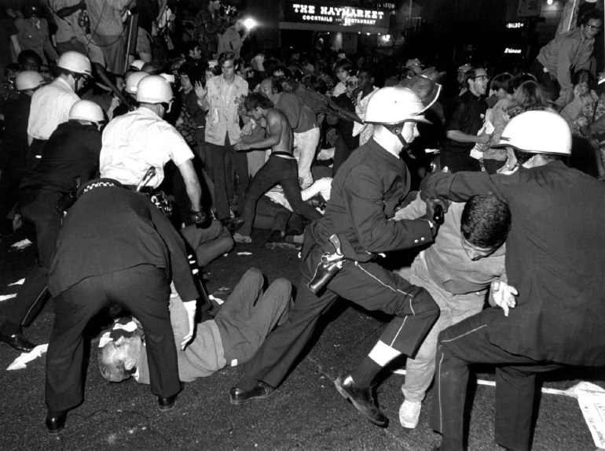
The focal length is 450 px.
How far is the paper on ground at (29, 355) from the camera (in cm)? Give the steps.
Edges: (9, 370), (47, 343)
Real size: about 39.8 cm
Size in pixels = sqrt((47 - 9)^2 + (370 - 343)^2) = 47 px
Depth = focal length * real size / size in pixels = 450 * 39.8 / 47 = 381.1 cm
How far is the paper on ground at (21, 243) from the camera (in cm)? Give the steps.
Edges: (11, 248), (30, 240)
Real size: about 29.4 cm
Size in pixels = sqrt((30 - 11)^2 + (248 - 240)^2) = 21 px
Depth = focal length * real size / size in pixels = 450 * 29.4 / 21 = 630.0 cm
